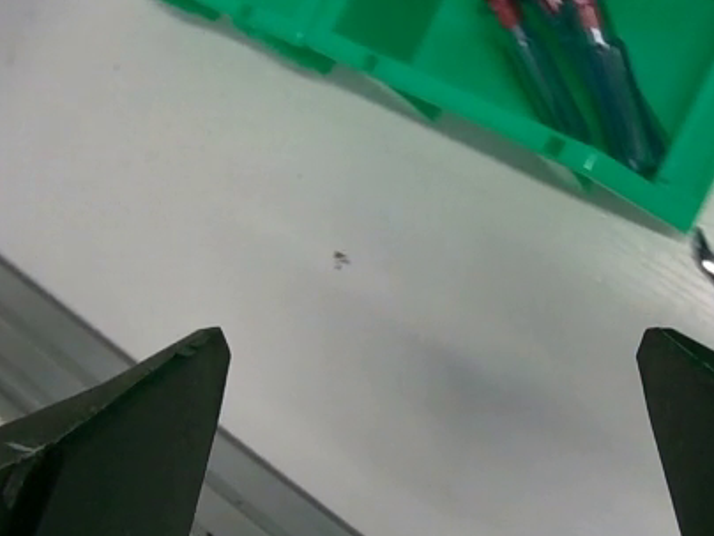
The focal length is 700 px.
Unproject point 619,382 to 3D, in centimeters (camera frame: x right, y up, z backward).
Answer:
(12.0, -5.3, -30.8)

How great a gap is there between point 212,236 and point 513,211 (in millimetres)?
178

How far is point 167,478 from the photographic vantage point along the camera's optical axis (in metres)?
0.123

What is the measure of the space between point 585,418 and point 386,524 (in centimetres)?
11.5

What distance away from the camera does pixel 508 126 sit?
26.3 cm

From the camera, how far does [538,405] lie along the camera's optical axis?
1.062ft

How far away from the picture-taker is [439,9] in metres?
0.359

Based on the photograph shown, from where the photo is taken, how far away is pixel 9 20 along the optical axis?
504 millimetres

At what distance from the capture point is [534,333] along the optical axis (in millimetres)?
327

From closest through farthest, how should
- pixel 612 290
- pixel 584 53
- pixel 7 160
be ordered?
1. pixel 584 53
2. pixel 612 290
3. pixel 7 160

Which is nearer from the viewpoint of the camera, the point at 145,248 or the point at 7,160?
the point at 145,248

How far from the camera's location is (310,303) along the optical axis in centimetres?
38.2

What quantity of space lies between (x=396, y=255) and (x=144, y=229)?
167 millimetres

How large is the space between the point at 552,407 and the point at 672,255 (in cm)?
9.0

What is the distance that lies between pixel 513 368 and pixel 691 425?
0.218 m

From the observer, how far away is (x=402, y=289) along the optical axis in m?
0.359

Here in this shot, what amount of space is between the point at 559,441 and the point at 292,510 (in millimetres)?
148

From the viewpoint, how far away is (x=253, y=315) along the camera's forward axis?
397 mm

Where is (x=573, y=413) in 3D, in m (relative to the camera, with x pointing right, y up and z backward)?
(0.100, -0.067, -0.316)

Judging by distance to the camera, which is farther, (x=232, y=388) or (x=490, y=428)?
(x=232, y=388)

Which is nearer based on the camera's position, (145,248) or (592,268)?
(592,268)

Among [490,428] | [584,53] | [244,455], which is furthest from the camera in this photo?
[244,455]

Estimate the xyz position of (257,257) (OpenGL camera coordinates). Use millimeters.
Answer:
(-55, 6, -400)
